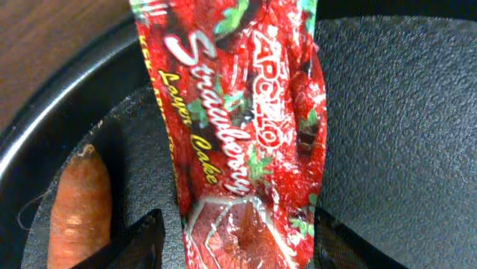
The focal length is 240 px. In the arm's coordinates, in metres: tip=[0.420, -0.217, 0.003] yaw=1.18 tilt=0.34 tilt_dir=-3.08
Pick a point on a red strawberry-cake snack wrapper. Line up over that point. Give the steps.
Red strawberry-cake snack wrapper: pixel (246, 134)
Where the gripper would land: (236, 220)
Error right in the image ~ 0.005 m
Error up in the image ~ 0.037 m
Image right, in the arm's axes = (cos(yaw), sin(yaw)) = (cos(1.18), sin(1.18)) = (0.381, 0.925)
Image up, in the arm's axes = (-sin(yaw), cos(yaw)) = (-0.925, 0.381)
Move = error right * image right + error up * image up = 0.005 * (0.381, 0.925) + 0.037 * (-0.925, 0.381) = (-0.032, 0.019) m
Target = tip + move = (0.420, -0.217) + (-0.032, 0.019) = (0.388, -0.198) m
Distance to move = sqrt((-0.032)**2 + 0.019**2) = 0.037 m
Already lined up (within 0.02 m)? 0.037 >= 0.02, so no
